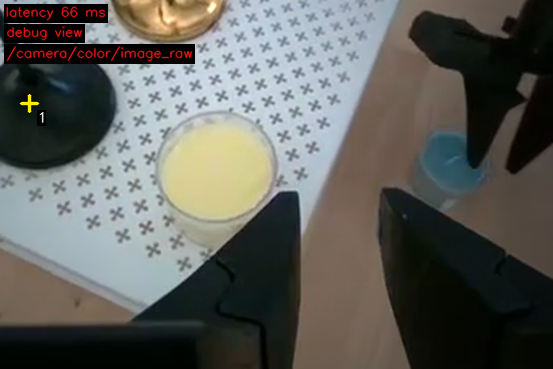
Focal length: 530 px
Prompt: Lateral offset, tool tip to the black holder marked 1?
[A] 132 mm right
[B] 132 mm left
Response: [B]

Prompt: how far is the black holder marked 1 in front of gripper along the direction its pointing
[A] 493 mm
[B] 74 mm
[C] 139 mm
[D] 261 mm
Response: [C]

